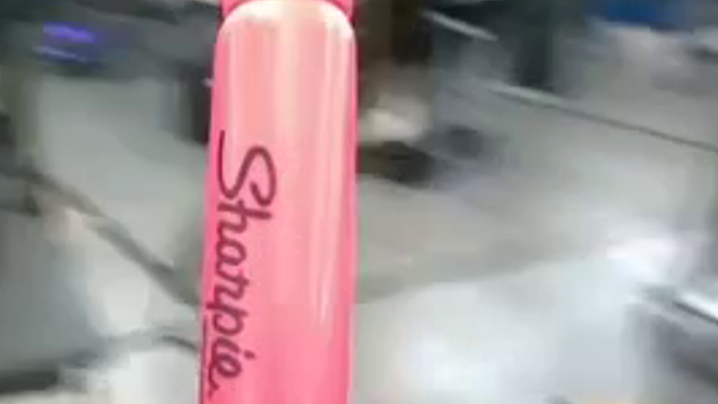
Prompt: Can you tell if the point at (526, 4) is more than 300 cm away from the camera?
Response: yep

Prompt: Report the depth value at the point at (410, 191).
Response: 489 cm

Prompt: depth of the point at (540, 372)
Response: 307 cm

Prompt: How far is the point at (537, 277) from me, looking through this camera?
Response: 385 cm

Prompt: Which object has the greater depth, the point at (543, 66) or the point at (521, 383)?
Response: the point at (543, 66)

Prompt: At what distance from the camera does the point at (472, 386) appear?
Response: 296 cm

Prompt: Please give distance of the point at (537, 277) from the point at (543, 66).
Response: 215 cm

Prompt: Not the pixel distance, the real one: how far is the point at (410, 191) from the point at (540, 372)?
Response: 196 cm

